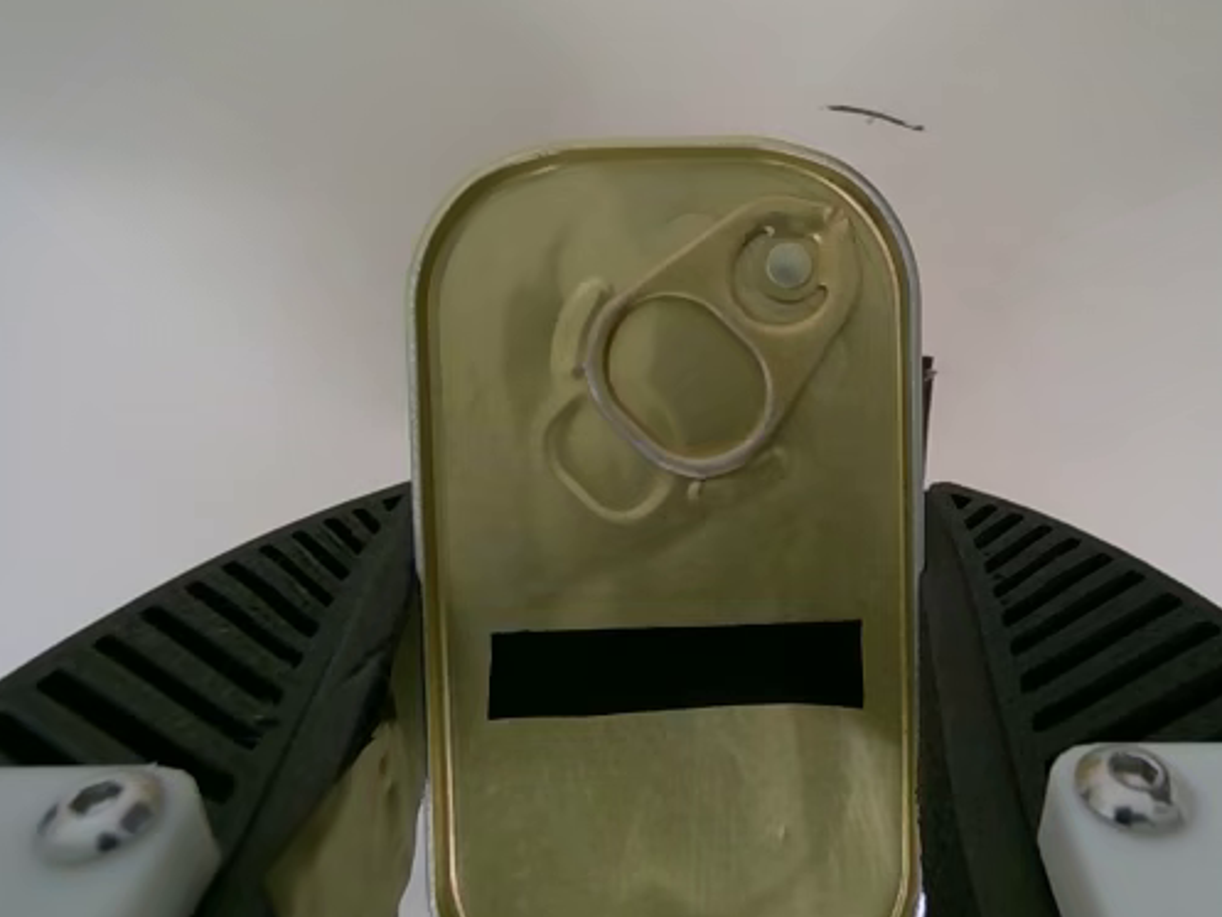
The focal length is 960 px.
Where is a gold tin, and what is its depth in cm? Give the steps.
Position in the image: (665, 330)
Endpoints: (427, 591), (916, 581)
Apparent size = sqrt((916 - 427)^2 + (591 - 581)^2) = 489 px
Physical size ≈ 5.5 cm
Depth = focal length * physical size / apparent size = 960 * 5.5 / 489 = 10.8 cm
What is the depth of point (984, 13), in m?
0.223
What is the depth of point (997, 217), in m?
0.231
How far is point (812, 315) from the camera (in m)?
0.109
